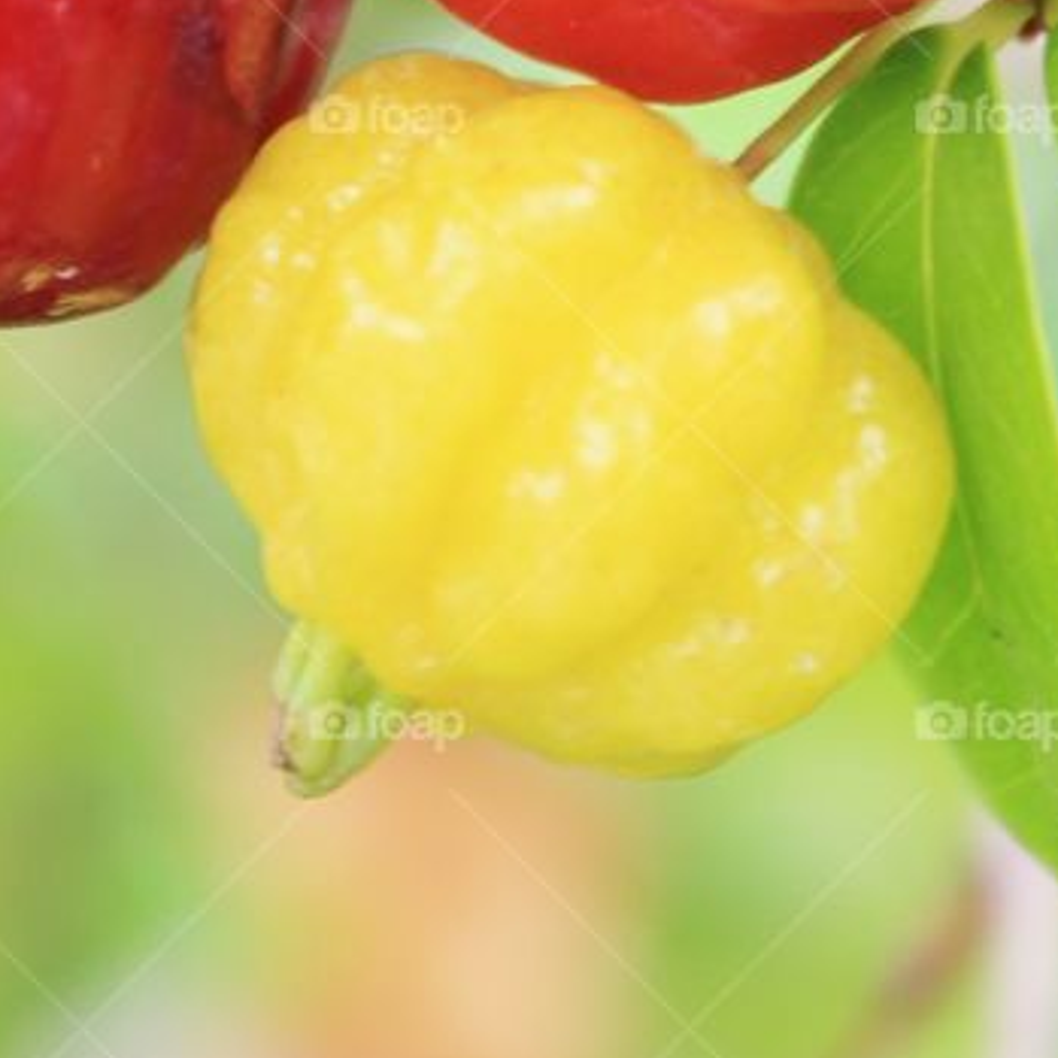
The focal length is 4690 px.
width of the yellow fruit? [centimeters]
=> Around 2.1 cm
How far is the green leaf at pixel (x=1011, y=486) away from the yellow fruit at pixel (x=559, y=419)? [centimeters]
=> Around 1.3 cm
What distance separates the green leaf at pixel (x=1011, y=486) from the camera? [centimeters]
=> Around 12.6 cm
